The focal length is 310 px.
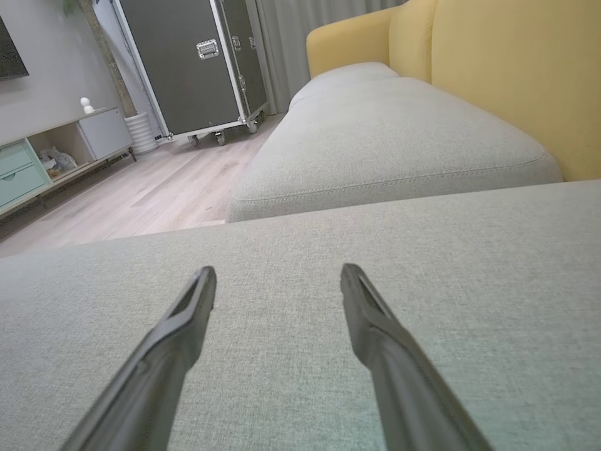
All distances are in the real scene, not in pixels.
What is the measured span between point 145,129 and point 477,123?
10.196 feet

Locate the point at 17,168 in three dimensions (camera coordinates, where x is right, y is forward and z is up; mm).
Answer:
(-1746, 1758, 362)

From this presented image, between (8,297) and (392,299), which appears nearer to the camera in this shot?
(392,299)

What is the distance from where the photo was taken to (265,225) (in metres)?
0.360

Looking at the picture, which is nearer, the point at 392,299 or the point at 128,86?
the point at 392,299

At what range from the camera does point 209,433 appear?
0.141m

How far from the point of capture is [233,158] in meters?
2.168

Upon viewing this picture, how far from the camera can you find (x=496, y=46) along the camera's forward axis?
0.743 metres

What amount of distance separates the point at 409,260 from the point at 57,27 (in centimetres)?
355.4

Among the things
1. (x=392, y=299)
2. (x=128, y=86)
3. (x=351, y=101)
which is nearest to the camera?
(x=392, y=299)

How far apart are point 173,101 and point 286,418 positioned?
275.7 cm

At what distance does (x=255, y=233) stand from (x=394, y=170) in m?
0.285

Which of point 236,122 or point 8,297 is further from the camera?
point 236,122

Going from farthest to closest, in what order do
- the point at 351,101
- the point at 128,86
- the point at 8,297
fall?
1. the point at 128,86
2. the point at 351,101
3. the point at 8,297

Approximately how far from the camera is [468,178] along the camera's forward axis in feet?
1.606

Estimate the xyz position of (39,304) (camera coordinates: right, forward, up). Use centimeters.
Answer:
(-25.8, 27.5, -7.7)

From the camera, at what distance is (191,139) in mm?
3051

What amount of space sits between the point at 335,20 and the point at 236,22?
3.386ft

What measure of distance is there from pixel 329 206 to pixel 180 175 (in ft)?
5.901

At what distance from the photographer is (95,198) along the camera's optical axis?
2026mm

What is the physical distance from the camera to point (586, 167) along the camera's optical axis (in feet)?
1.570

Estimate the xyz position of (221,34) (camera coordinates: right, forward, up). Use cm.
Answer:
(-56.1, 222.8, 134.4)

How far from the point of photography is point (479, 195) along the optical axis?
0.341 meters
